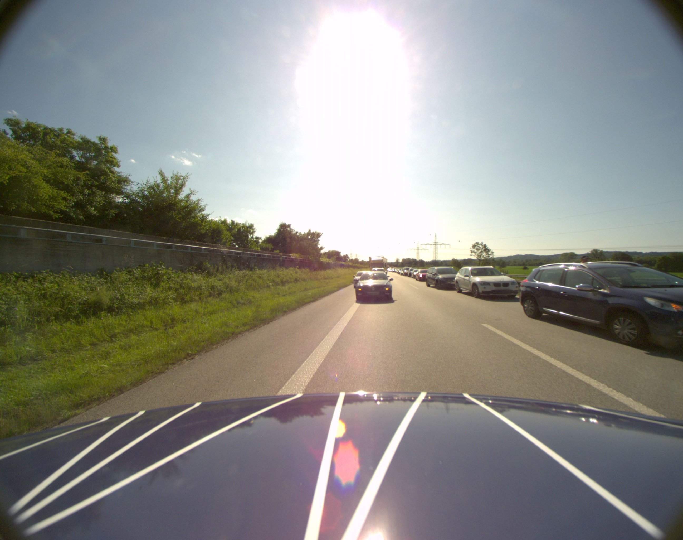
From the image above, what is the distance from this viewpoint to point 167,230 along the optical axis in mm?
11303

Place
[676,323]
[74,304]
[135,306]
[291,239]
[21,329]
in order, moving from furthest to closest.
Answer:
[291,239], [135,306], [74,304], [21,329], [676,323]

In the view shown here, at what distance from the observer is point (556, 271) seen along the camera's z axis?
6232 millimetres

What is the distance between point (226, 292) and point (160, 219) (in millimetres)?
4127

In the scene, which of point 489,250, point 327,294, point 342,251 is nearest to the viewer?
point 327,294

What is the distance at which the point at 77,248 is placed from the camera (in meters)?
6.88

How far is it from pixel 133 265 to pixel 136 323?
10.4 ft

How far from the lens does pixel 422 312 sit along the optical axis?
8884 mm

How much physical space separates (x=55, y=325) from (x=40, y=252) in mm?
2377

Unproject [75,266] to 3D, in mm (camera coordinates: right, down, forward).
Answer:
(-7739, -176, 6940)

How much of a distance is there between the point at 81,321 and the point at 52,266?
211 centimetres

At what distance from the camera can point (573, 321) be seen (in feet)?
17.8

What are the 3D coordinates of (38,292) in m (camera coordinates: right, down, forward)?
(-7.01, 0.45, 5.52)

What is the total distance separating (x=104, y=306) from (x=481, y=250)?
2931 inches

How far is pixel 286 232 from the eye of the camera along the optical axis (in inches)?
1058

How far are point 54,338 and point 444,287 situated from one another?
17.5 meters

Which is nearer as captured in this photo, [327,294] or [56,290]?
[56,290]

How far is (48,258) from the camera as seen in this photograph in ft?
20.9

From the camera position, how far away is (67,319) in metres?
5.64

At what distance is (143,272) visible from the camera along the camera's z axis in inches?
337

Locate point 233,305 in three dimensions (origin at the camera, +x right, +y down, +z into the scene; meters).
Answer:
(-4.74, 1.43, 10.37)

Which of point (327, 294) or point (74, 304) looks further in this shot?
point (327, 294)

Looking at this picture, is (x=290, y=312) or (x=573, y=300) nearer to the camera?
(x=573, y=300)
